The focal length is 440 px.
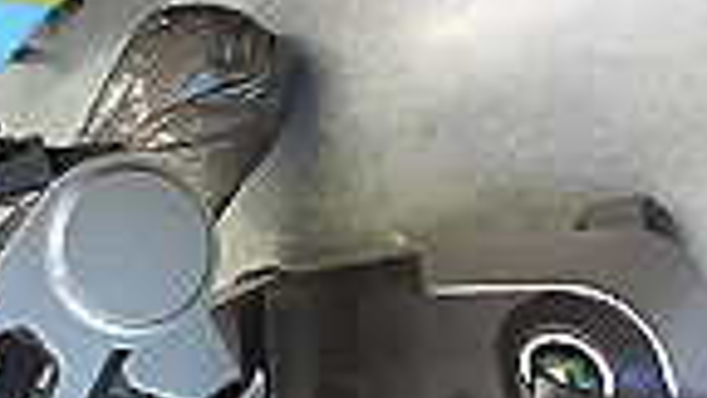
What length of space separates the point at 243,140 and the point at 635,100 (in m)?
0.49

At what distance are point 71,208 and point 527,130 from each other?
497 mm

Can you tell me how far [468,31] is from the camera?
585 millimetres

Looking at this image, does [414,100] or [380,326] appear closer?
[380,326]

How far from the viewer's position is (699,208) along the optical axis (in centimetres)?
46.4

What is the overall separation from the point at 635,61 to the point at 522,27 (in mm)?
131

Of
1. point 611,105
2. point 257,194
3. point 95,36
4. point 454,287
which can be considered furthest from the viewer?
point 95,36

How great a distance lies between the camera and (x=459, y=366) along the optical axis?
1.125 ft

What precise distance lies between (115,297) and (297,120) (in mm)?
565

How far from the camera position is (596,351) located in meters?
0.28

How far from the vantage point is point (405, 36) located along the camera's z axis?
0.64 m

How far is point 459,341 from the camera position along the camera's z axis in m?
0.34

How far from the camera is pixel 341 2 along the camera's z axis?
694 mm

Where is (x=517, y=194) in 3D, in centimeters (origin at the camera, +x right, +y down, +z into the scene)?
(21.0, -0.6, 57.4)

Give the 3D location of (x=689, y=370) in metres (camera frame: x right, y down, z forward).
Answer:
(0.199, 0.102, 0.271)

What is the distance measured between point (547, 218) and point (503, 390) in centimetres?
29.3

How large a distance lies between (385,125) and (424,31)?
144 mm

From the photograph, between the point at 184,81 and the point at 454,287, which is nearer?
the point at 454,287

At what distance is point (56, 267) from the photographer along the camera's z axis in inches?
9.39

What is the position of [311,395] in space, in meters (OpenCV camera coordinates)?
(-0.047, 0.219, 0.498)

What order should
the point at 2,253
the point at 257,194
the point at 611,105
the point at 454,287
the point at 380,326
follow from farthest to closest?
the point at 257,194, the point at 611,105, the point at 380,326, the point at 454,287, the point at 2,253

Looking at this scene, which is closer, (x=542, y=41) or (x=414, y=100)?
(x=542, y=41)

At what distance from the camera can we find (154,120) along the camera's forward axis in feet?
1.95
